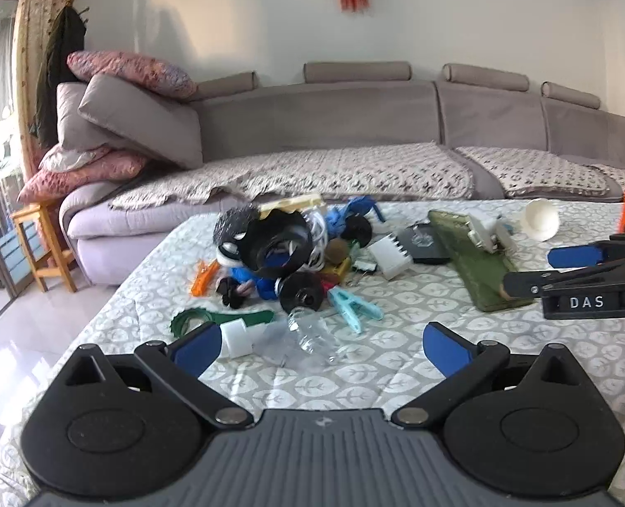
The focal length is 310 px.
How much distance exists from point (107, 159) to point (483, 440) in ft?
4.147

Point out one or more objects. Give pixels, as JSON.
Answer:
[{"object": "clear bottle", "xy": [310, 338]}]

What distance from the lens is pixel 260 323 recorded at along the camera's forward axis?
0.793 feet

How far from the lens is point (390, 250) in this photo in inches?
11.53

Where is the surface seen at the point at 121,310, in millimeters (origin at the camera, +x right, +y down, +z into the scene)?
(-193, 57, 263)

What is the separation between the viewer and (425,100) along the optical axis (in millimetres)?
1265

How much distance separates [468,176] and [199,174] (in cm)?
91.7

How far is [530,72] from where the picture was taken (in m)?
1.189

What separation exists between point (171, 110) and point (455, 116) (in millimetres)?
1311

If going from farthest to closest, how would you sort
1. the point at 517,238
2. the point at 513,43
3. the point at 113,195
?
1. the point at 513,43
2. the point at 113,195
3. the point at 517,238

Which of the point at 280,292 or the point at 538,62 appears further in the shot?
the point at 538,62

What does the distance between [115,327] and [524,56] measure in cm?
202.5

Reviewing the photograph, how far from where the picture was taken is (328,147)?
1368 millimetres

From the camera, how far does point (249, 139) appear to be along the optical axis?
1.374 m

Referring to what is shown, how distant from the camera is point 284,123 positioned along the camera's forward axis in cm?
134.7

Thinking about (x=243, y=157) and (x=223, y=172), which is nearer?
(x=223, y=172)

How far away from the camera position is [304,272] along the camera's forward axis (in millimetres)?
247

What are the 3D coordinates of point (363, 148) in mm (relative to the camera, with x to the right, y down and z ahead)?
(216, -452, 1253)
